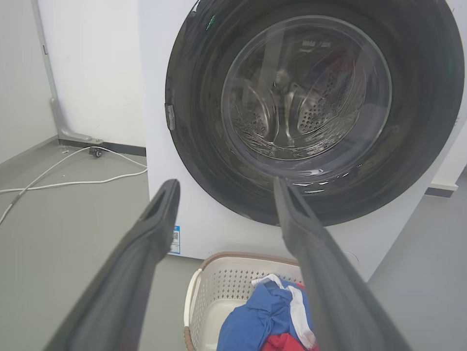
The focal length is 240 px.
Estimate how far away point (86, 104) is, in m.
1.100
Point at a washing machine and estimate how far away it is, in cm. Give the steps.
Location: (303, 89)
Edges: (146, 140), (447, 140)
Size in pixels = 447 − 146 = 301 px
Actual size ≈ 55.9 cm
Distance from the camera = focal length × actual size / size in pixels = 240 × 55.9 / 301 = 44.6 cm
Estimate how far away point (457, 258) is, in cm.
81.6
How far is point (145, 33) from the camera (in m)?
0.402
